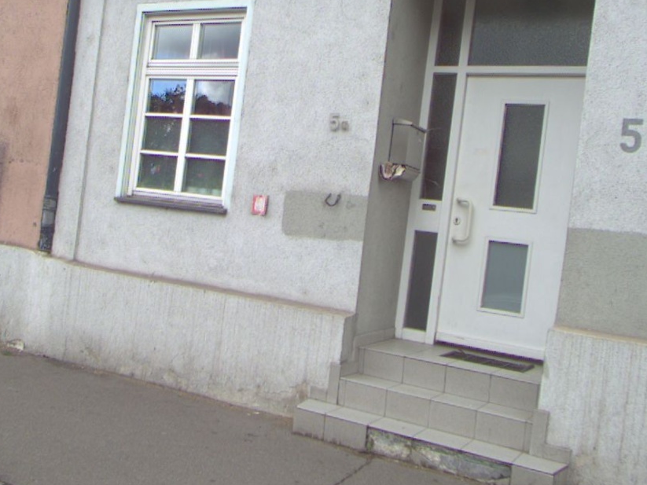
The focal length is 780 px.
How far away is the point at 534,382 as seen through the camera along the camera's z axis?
569 centimetres

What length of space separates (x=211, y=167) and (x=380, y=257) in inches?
65.7

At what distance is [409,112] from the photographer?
6251 mm

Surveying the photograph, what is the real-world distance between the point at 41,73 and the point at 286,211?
114 inches

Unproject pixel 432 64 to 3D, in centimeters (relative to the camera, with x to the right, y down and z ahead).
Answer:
(88, -140, 649)

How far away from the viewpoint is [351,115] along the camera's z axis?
5.78 metres

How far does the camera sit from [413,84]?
20.5 ft

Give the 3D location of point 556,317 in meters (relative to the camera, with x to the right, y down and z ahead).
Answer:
(1.72, 0.53, 6.03)

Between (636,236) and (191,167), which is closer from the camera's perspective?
(636,236)

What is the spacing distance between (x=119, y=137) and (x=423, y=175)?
2656 mm

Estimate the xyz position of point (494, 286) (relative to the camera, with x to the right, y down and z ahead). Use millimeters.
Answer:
(1311, 326, 6248)

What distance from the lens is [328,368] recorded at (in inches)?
220

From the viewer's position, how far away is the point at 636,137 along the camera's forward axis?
4987 millimetres

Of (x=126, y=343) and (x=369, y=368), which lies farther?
(x=126, y=343)

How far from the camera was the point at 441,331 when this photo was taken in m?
6.40

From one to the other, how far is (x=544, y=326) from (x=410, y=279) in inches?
41.8

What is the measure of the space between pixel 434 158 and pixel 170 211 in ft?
7.66

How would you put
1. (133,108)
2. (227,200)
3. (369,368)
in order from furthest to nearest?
(133,108), (227,200), (369,368)

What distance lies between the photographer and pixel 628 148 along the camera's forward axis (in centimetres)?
499

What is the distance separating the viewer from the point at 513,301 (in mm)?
6177

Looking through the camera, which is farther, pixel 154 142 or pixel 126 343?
pixel 154 142

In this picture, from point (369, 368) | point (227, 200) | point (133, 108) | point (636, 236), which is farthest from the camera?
point (133, 108)

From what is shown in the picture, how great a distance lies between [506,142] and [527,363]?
167 centimetres
